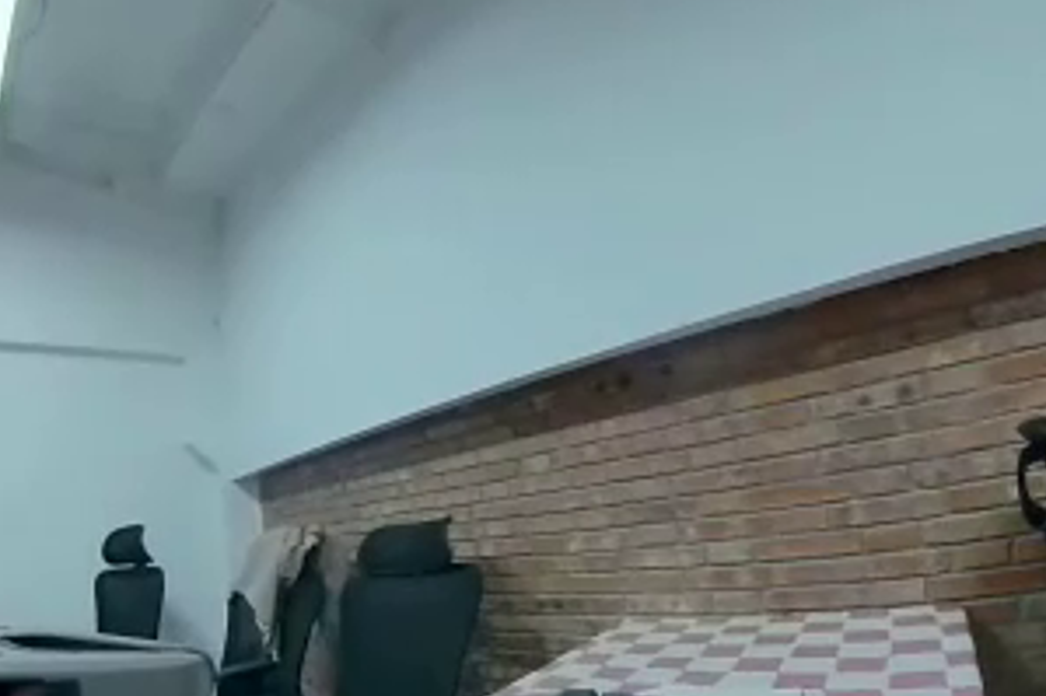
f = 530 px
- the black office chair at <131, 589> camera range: 1.84 m
